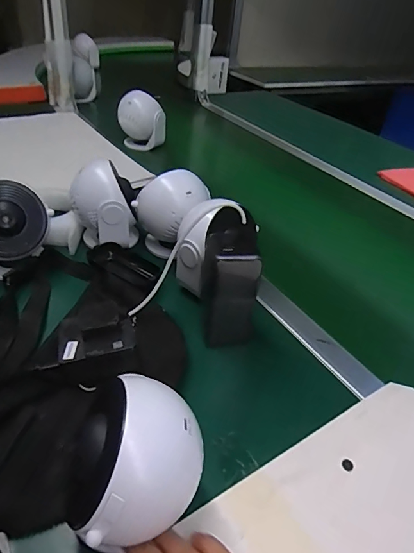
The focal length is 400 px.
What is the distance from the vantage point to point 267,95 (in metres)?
1.347

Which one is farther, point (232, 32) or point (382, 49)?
point (382, 49)

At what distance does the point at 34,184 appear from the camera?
1147 mm

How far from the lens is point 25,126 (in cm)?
107.8

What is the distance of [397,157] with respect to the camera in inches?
44.43

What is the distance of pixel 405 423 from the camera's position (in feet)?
1.345

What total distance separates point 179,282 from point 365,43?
7.596 ft

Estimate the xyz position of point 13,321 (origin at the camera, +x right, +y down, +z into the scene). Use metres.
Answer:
(-0.222, 0.051, 0.459)

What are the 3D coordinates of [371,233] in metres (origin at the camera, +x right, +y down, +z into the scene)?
(0.476, -0.123, 1.158)

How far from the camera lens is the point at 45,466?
13.26 inches

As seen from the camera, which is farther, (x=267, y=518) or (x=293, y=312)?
(x=293, y=312)

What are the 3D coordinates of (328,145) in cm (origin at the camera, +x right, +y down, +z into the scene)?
(36.2, -39.1, 119.3)

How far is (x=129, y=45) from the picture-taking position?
1.991m

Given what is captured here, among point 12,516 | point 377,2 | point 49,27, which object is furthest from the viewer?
point 377,2

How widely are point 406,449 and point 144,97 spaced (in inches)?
33.05

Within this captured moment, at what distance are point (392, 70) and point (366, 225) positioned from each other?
5.494 feet

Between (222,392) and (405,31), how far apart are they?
8.269 ft

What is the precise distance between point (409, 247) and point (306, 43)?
1558 millimetres

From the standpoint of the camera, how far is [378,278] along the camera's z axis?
1175 mm

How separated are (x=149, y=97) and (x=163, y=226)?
48.0 cm

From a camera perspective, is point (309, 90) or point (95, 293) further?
point (309, 90)

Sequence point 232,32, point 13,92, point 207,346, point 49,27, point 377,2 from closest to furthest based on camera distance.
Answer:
point 207,346 < point 49,27 < point 13,92 < point 232,32 < point 377,2

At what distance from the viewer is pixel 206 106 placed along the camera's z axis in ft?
4.440
